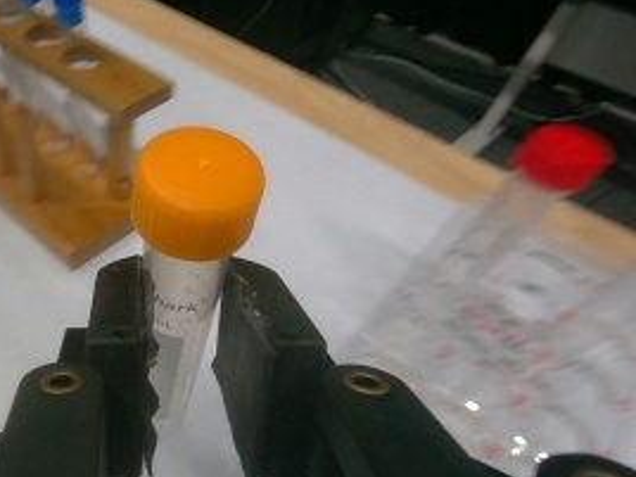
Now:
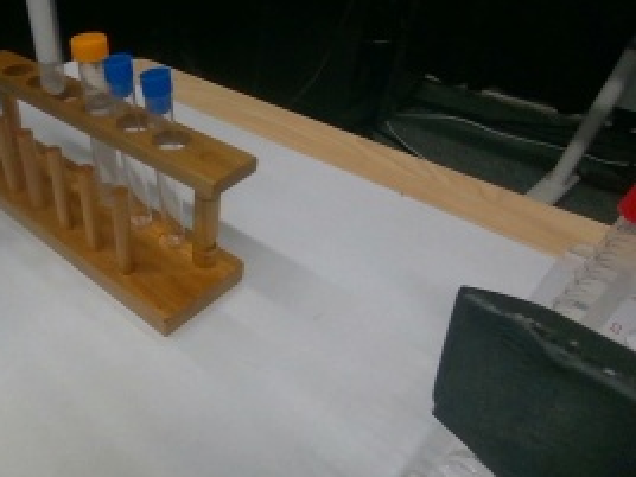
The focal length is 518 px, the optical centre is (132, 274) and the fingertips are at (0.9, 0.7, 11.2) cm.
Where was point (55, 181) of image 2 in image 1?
out of view
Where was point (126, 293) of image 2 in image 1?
[34, 224]
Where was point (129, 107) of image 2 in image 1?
[39, 17]
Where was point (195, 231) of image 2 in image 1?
[109, 160]
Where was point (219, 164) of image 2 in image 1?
[130, 88]
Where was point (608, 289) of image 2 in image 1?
[497, 240]
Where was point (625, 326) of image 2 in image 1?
[508, 276]
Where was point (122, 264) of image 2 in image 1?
[28, 193]
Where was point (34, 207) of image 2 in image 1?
out of view
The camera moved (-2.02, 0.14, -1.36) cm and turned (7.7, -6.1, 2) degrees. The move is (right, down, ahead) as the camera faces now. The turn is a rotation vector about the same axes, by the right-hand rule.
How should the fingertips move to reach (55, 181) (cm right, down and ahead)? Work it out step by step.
Same point in image 1: out of view, so can't triangulate
Depth ≈ 31.8 cm
Right of the camera = (x - centre x) × depth / focal length = (55 - 132) × 31.8 / 518 = -4.7 cm
Down from the camera = (y - centre y) × depth / focal length = (181 - 274) × 31.8 / 518 = -5.7 cm
Offset = (right, down, depth) - fingertips = (-4.7, -5.7, 31.8) - (0.9, 0.7, 11.2) = (-5.6, -6.4, 20.6) cm
Is that point where the fingertips would close? no
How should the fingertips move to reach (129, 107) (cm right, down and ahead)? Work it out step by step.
Same point in image 1: (39, 17)
Lens distortion: small
With the camera's turn undone = (39, 17) rotated by (-7.7, 6.1, -2) degrees = (91, 104)
Shift in x = 91 - 129 = -38 px
Pixels from centre = 91 - 132 = -41 px
Depth = (focal length × move right - pixels from centre × move ahead) / shift = (518 × (-2.02) - (-41) × (-1.36)) / (-38) = (-1046.36 - 55.76) / (-38) = -1102.12 / (-38) = 29.0 cm
Right of the camera = (x - centre x) × depth / focal length = (129 - 132) × 29.0 / 518 = -0.2 cm
Down from the camera = (y - centre y) × depth / focal length = (107 - 274) × 29.0 / 518 = -9.3 cm
Offset = (right, down, depth) - fingertips = (-0.2, -9.3, 29.0) - (0.9, 0.7, 11.2) = (-1.1, -10.0, 17.8) cm
Is that point where the fingertips would close? no
